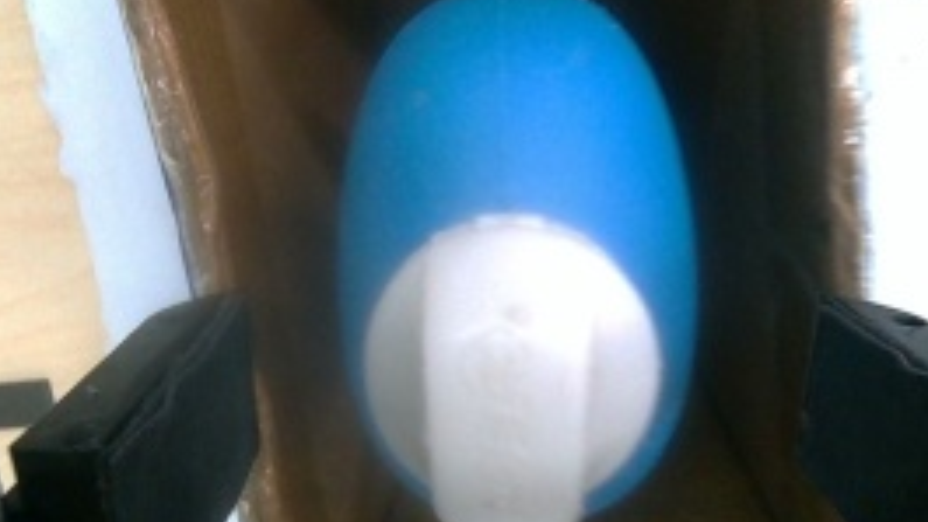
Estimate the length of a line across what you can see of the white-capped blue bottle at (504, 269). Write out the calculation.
True size ≈ 5.1 cm
Opposite edges: (341, 269), (695, 269)
Apparent size = 695 - 341 = 354 px
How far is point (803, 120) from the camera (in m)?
0.111
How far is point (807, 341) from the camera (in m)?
0.100
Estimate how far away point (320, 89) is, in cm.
18.3
